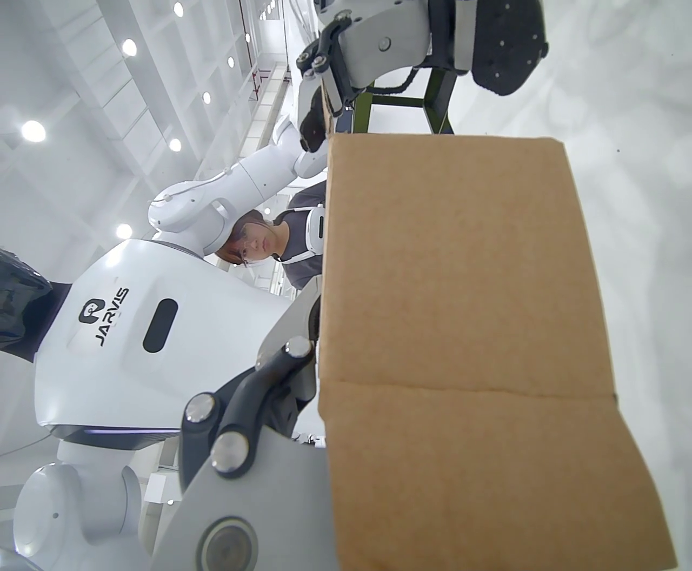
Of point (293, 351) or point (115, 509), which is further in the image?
point (115, 509)

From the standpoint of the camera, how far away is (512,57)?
126mm

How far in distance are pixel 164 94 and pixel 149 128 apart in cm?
66.6

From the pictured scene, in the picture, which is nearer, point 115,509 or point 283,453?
point 283,453

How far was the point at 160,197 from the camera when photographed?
0.472 metres

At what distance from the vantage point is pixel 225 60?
18.508ft

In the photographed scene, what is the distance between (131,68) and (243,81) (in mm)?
2861

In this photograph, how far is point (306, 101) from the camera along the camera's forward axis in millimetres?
150

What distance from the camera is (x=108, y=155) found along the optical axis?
387.9 cm

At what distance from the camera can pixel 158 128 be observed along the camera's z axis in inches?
179.99

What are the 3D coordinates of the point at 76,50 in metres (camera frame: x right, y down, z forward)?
(-3.581, -3.036, 3.062)

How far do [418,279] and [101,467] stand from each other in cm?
47.3

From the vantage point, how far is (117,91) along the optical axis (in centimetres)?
371.4

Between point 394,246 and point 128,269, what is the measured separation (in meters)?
0.393

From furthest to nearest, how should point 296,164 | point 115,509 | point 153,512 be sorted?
point 153,512 → point 296,164 → point 115,509

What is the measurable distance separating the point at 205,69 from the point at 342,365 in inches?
279.80

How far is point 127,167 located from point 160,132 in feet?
3.267

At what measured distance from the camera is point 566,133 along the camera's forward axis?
0.767ft

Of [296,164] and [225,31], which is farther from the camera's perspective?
[225,31]

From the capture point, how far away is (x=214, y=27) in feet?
16.557

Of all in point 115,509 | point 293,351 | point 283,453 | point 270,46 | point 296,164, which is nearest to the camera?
point 283,453

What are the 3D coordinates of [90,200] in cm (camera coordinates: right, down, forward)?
(-376.1, -106.7, 369.3)

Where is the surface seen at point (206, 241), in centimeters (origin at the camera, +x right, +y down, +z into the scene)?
(-26.2, -5.9, 50.8)
